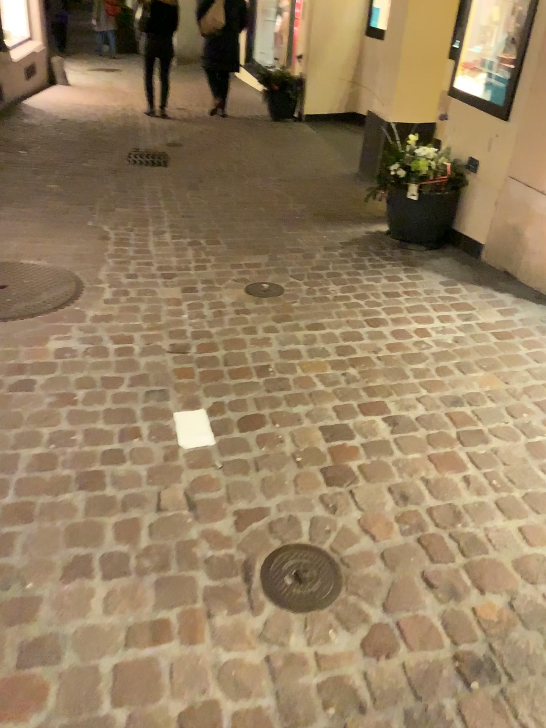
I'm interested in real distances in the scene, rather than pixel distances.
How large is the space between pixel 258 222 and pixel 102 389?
226 centimetres

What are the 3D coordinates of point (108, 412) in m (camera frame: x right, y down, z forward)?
(-0.57, 0.19, 2.09)

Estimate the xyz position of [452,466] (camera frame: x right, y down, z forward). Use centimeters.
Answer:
(57, 35, 189)

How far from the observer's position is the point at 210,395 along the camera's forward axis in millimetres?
2219

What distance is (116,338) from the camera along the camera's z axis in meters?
2.56

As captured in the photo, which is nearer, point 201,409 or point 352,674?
point 352,674

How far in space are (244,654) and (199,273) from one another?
2.28m

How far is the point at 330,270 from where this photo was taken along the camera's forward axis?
3379 millimetres

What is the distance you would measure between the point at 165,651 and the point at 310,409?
1.02 metres

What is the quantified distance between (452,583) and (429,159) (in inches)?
109

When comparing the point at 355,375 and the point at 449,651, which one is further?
the point at 355,375

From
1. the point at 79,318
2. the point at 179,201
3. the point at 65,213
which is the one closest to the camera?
the point at 79,318

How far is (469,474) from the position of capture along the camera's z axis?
6.08 feet

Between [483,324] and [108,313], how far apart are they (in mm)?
1744

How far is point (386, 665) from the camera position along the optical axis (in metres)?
1.30

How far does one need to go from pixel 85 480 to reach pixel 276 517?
57 cm

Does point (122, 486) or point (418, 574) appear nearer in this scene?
point (418, 574)

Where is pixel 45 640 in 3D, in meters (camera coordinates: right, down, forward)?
(-0.50, 0.62, 1.33)

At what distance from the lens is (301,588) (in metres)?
1.49

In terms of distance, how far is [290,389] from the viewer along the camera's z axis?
2.26m

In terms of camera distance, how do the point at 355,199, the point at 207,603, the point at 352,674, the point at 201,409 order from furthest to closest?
1. the point at 355,199
2. the point at 201,409
3. the point at 207,603
4. the point at 352,674

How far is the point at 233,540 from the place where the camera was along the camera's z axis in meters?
1.62

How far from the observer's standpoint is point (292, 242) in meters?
3.80
